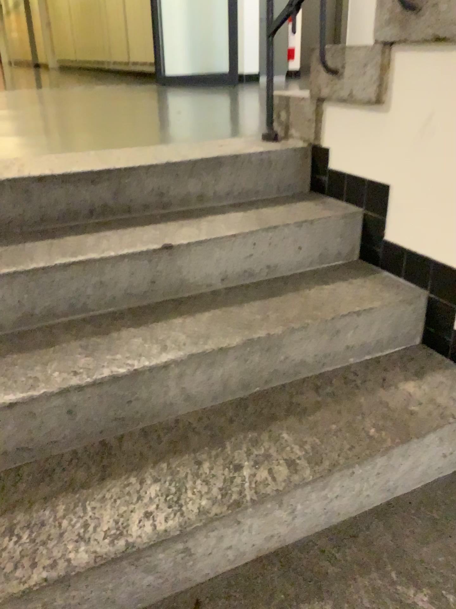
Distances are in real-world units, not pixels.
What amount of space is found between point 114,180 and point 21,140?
74cm

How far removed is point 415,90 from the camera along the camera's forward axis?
1304 mm

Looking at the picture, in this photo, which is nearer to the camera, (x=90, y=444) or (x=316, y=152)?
(x=90, y=444)

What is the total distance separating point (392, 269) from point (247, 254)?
0.44m

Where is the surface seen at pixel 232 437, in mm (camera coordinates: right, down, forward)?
(13, 311, 1130)

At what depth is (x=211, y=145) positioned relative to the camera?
1789mm

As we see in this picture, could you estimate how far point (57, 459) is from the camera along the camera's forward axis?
1081 millimetres

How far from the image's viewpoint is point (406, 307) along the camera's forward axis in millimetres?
1419

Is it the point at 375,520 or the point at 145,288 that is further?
the point at 145,288

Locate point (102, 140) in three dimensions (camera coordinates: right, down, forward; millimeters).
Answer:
(-480, -604, 1952)

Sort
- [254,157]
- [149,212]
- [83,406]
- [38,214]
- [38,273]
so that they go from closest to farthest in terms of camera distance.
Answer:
1. [83,406]
2. [38,273]
3. [38,214]
4. [149,212]
5. [254,157]

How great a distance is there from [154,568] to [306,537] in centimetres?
33

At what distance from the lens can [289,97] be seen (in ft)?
5.71

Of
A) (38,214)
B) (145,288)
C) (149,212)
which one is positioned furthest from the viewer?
(149,212)

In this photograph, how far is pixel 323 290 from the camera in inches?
56.7

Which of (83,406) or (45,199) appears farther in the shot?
(45,199)

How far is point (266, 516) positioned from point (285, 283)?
26.9 inches

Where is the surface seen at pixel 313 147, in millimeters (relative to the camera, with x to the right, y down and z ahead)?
(300, -520, 1762)

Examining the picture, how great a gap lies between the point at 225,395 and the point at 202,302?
0.28 m

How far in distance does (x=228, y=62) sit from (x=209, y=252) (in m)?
3.78

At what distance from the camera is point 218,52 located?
4566 millimetres

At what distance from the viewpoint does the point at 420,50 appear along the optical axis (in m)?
1.27

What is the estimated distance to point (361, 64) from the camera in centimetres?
144
